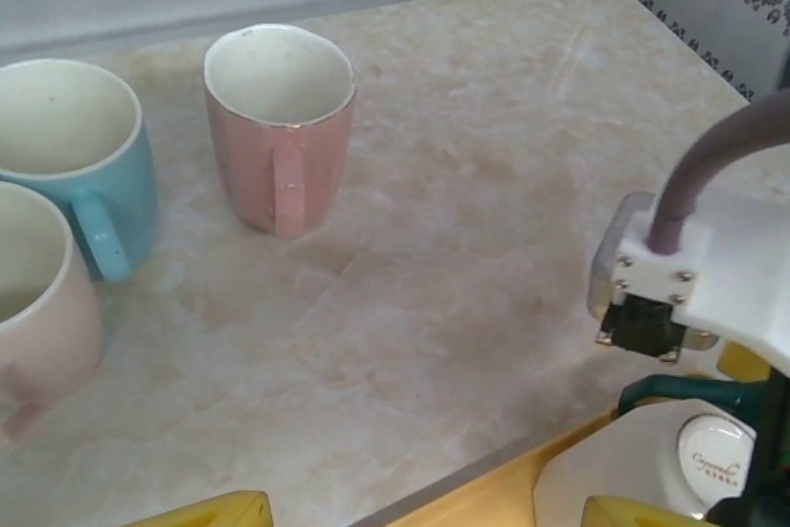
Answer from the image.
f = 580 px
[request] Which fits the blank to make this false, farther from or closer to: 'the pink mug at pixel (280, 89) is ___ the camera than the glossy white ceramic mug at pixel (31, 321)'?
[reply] Closer to
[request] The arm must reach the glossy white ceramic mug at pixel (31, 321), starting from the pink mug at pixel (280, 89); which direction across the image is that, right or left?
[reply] Left
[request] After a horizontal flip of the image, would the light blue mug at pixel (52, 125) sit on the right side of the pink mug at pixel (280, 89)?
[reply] Yes
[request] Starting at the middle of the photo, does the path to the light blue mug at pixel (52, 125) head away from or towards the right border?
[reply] Away from
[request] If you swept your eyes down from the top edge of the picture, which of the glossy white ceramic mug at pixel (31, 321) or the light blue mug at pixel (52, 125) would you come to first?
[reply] The light blue mug
